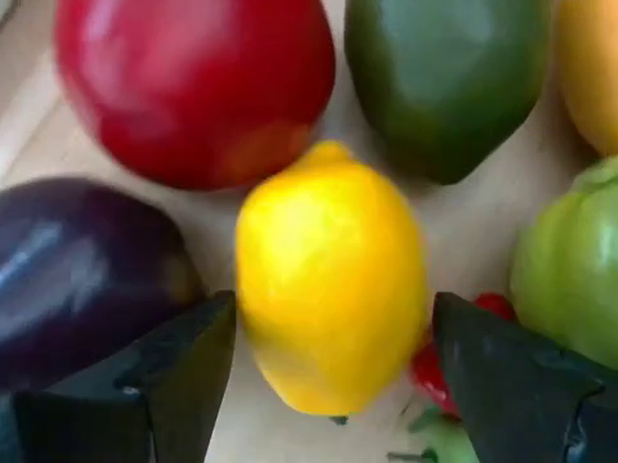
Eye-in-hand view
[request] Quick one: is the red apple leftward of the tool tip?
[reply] Yes
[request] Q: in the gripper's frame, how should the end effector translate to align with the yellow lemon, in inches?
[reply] 0.2 in to the left, 0.5 in up
